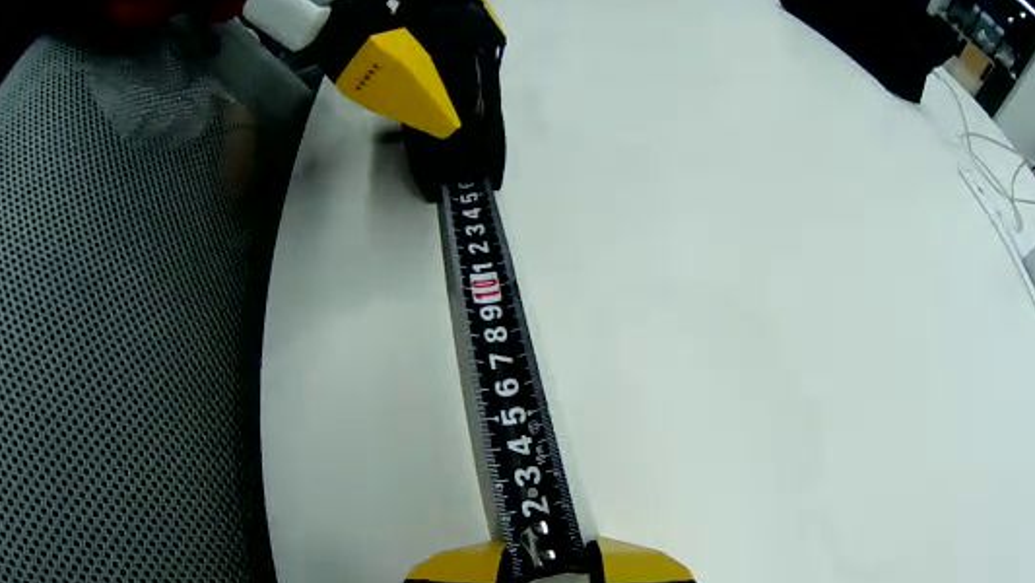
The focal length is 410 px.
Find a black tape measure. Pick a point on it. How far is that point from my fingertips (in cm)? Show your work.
Where the fingertips would meet: pixel (548, 540), depth ~ 12.5 cm
Black tape measure: pixel (529, 502), depth ~ 12.3 cm
Forward = object depth - fingertip depth = 12.3 - 12.5 = -0.2 cm
Right of the fingertips ~ -0.6 cm
Down from the fingertips ~ -1.5 cm
Distance = sqrt(forward**2 + right**2 + down**2) = sqrt((-0.2)**2 + (-0.6)**2 + (-1.5)**2) = 1.6 cm
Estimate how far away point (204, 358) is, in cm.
14.4
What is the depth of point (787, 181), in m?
0.19
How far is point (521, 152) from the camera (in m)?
0.20
